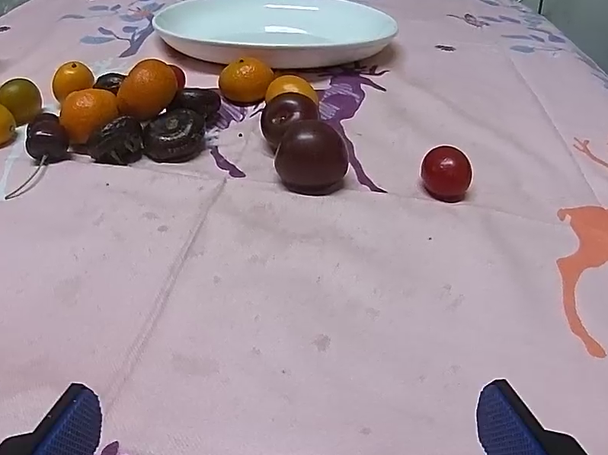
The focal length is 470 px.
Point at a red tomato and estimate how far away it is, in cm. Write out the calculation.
Position in the image: (446, 174)
Endpoints: (423, 161), (470, 185)
Apparent size = sqrt((470 - 423)^2 + (185 - 161)^2) = 53 px
Physical size ≈ 3.1 cm
Distance = focal length * physical size / apparent size = 470 * 3.1 / 53 = 27.5 cm
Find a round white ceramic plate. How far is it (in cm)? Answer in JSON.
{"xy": [289, 30], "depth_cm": 49.0}
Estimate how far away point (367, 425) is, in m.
0.154
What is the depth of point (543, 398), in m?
0.164
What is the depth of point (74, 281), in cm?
20.4
